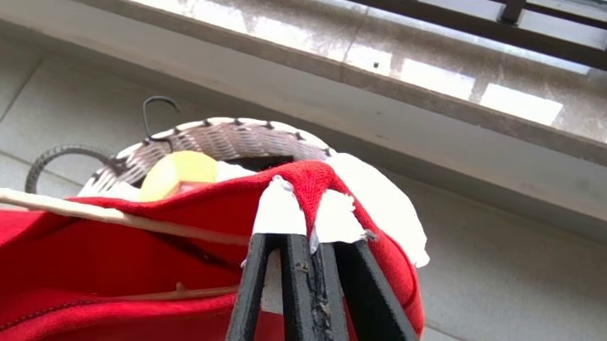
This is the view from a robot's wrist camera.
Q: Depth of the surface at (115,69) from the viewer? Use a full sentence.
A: The surface at (115,69) is at a depth of 110 centimetres.
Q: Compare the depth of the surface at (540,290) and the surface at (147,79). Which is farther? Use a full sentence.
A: Of the surface at (540,290) and the surface at (147,79), the camera is farther from the surface at (147,79).
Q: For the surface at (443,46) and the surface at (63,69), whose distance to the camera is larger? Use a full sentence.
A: Seen from the camera, of the surface at (443,46) and the surface at (63,69) the further one is the surface at (63,69).
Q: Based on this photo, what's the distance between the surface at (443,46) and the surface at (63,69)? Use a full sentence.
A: Going straight from the surface at (443,46) to the surface at (63,69) covers 80 centimetres.
